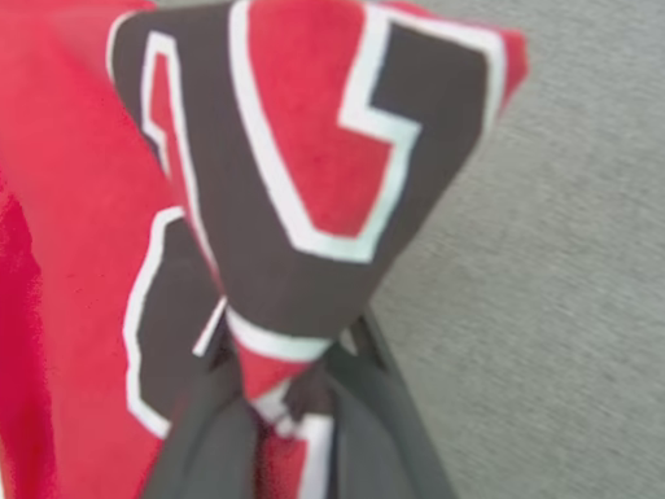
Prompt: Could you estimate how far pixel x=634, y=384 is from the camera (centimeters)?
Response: 19.6 cm.

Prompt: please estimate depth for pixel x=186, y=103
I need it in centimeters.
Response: 7.4 cm.

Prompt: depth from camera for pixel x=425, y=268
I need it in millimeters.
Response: 203 mm.

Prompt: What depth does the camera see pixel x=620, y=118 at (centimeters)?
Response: 22.7 cm.

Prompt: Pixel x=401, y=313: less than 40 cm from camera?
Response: Yep.

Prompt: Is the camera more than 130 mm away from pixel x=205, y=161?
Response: Nope.

